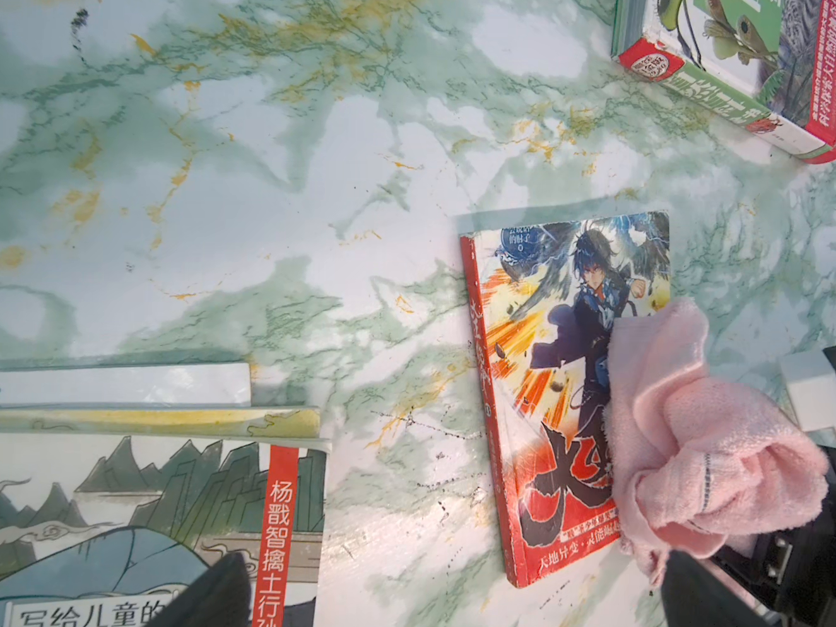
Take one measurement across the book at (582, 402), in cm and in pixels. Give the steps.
True size ≈ 20.0 cm
Opposite edges: (563, 222), (599, 548)
Size in the image = sqrt((599 - 563)^2 + (548 - 222)^2) = 328 px
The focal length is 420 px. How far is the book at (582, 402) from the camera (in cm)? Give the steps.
Depth = focal length * true size / size in the image = 420 * 20.0 / 328 = 25.6 cm
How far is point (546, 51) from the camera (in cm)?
27.1
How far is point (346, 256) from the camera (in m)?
0.22
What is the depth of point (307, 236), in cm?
21.4
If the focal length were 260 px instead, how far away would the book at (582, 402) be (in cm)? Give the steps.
Depth = focal length * true size / size in the image = 260 * 20.0 / 328 = 15.9 cm
